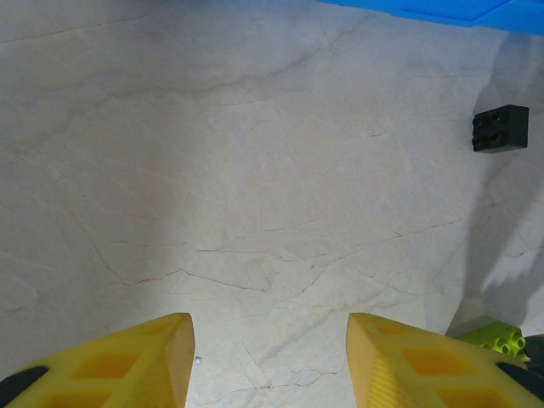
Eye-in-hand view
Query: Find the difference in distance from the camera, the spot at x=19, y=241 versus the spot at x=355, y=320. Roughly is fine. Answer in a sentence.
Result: The depth of the spot at x=19, y=241 exceeds that of the spot at x=355, y=320 by 4 inches.
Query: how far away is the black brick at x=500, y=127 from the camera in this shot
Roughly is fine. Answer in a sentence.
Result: The z-distance from the camera to the black brick at x=500, y=127 is 10 inches.
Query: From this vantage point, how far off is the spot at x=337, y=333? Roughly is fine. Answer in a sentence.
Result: The photo places the spot at x=337, y=333 at a depth of 10 inches.
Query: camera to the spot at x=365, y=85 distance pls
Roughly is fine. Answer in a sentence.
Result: Along the camera's viewing axis, the spot at x=365, y=85 is 10 inches out.
